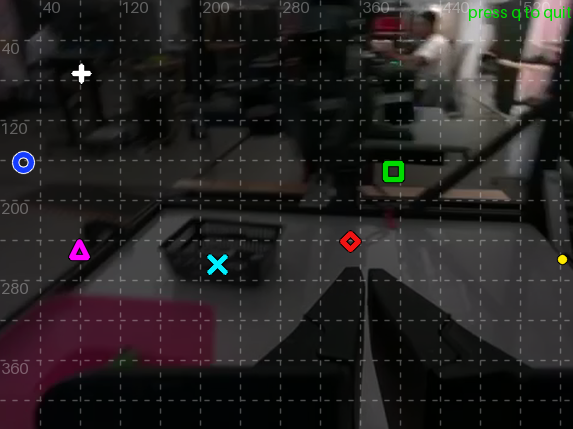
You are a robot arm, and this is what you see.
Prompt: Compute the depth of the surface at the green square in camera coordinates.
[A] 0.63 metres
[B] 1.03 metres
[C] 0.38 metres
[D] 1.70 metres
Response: B

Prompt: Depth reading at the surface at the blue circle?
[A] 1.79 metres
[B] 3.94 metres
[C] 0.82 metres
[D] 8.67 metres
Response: B

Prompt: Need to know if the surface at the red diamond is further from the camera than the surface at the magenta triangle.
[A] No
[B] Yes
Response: A

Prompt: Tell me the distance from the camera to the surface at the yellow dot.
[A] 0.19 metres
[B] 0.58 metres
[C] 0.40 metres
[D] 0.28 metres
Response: B

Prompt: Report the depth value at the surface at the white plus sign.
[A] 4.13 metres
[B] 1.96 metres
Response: A

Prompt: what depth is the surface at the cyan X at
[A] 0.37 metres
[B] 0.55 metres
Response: B

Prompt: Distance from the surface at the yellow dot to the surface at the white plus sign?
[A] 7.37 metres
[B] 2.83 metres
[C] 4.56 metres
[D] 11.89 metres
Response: C

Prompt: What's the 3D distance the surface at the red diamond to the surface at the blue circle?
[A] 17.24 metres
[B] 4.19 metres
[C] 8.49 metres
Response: B

